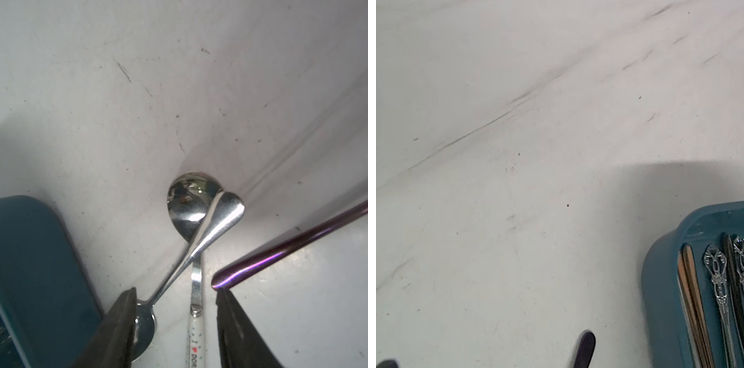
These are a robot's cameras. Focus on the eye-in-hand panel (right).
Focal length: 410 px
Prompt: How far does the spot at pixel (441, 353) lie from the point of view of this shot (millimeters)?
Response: 276 mm.

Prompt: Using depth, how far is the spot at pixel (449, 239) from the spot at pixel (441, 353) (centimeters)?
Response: 7 cm.

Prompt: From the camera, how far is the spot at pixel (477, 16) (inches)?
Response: 13 in.

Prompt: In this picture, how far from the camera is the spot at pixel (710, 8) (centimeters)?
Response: 44 cm.

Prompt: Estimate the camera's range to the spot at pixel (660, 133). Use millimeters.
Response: 376 mm.

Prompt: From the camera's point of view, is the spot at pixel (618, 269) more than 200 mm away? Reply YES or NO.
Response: YES.

